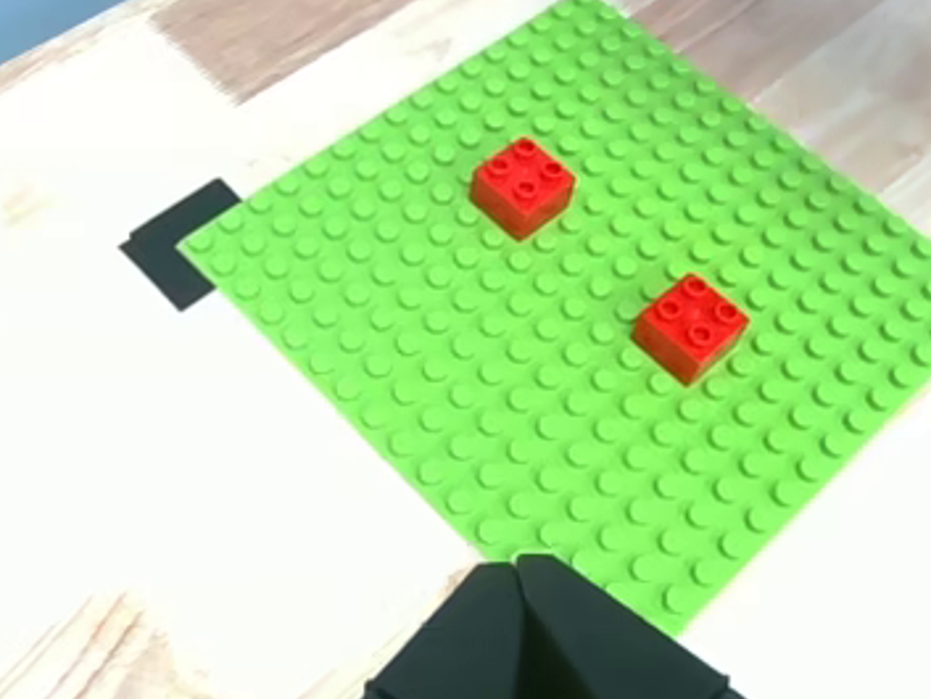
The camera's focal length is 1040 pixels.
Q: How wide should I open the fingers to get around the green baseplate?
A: Approx. 25.5 centimeters.
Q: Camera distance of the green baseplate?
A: Approx. 41.7 centimeters.
